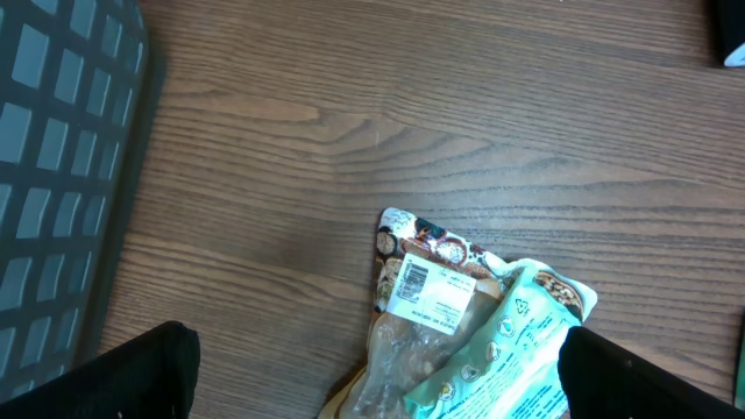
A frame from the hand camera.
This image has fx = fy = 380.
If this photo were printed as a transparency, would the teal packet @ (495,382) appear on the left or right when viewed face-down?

left

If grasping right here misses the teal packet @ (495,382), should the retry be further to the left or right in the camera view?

right

